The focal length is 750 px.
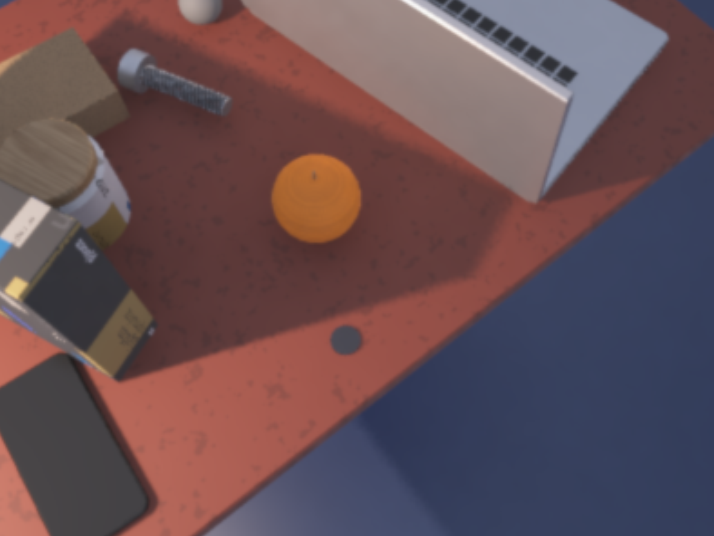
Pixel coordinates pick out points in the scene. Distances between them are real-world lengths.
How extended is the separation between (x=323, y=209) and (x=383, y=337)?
0.393 feet

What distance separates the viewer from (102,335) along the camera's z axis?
0.55 metres

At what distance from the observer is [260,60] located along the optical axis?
74.0 centimetres

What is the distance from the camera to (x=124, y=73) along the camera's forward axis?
69.5cm

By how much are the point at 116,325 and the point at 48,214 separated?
13.6 cm

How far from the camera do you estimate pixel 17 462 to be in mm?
585

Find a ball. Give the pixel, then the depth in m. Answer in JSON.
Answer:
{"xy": [200, 2], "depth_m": 0.720}

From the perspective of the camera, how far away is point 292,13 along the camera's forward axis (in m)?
0.67

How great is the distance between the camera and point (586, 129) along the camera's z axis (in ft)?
2.29

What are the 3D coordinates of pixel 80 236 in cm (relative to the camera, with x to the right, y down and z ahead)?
(-16.9, -2.0, 45.8)

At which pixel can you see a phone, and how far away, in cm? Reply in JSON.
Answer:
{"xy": [67, 457], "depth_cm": 58.7}

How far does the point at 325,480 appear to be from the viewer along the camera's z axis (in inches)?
54.53

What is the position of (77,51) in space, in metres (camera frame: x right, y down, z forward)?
(-0.261, -0.202, 0.690)

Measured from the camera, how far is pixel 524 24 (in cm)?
74.4

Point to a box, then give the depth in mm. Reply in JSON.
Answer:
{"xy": [20, 100], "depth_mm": 670}

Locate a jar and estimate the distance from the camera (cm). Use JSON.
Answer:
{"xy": [66, 176], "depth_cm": 57.3}

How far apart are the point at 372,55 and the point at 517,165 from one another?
0.15 meters
